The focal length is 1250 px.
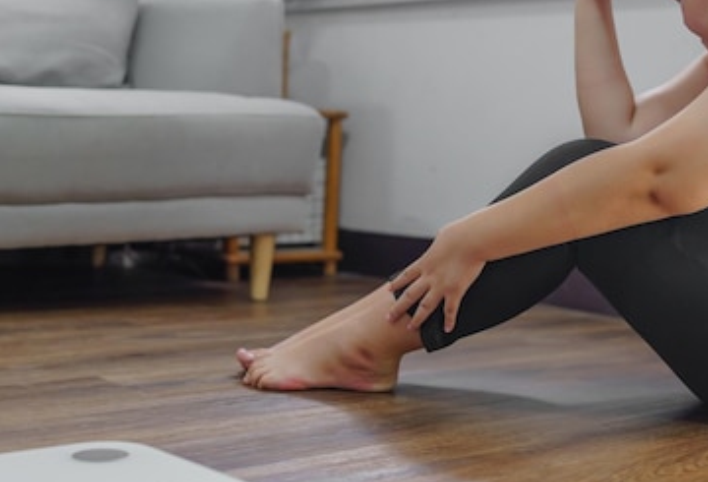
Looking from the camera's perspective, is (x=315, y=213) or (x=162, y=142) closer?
(x=162, y=142)

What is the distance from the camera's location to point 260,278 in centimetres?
299

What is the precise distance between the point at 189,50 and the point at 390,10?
0.63 metres

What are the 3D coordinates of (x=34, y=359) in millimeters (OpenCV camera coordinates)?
(-536, 198, 2109)

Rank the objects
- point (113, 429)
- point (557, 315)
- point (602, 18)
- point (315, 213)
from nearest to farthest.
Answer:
point (113, 429) → point (602, 18) → point (557, 315) → point (315, 213)

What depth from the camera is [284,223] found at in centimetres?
298

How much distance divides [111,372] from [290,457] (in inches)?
23.1

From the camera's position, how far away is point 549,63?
307 centimetres

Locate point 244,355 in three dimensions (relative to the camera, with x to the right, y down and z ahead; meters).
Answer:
(-0.17, 0.18, 2.00)

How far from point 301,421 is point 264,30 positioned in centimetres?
164

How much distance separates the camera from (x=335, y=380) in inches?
75.0

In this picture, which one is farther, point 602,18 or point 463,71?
point 463,71

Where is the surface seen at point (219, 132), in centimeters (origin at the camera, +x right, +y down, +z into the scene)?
(-30, -24, 278)

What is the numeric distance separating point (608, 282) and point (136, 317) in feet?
4.06

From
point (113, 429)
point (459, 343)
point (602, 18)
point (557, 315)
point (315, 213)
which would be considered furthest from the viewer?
point (315, 213)

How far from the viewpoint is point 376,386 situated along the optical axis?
6.27ft

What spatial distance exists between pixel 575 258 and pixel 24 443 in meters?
0.76

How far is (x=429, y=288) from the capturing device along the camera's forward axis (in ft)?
5.52

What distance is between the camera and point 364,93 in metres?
3.62

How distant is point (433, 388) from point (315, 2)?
2.05 metres

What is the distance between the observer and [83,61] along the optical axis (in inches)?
128

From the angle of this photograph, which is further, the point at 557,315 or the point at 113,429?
the point at 557,315

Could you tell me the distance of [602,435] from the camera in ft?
5.59
